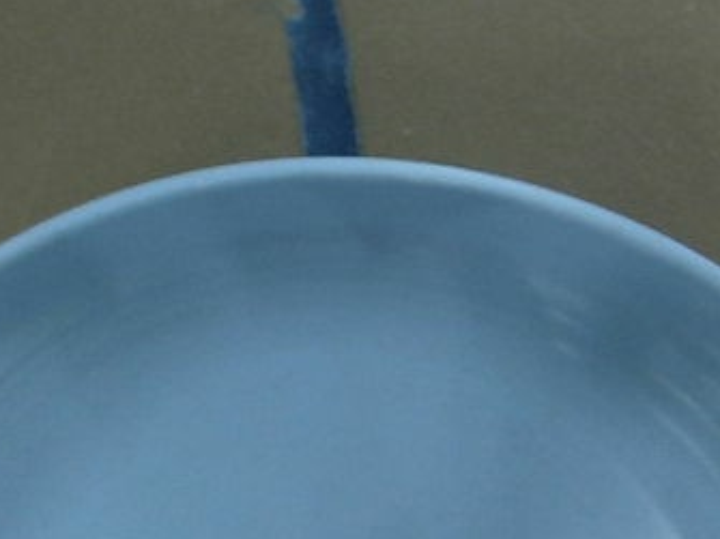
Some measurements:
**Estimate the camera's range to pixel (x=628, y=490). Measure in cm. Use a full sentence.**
From where the picture was taken, pixel (x=628, y=490) is about 16.4cm away.

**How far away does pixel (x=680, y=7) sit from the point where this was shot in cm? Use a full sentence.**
From the viewpoint of this photo, pixel (x=680, y=7) is 16.5cm away.

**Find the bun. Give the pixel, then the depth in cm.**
I can't tell, because I don't see any bun.

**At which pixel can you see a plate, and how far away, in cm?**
(x=297, y=441), 16.6cm

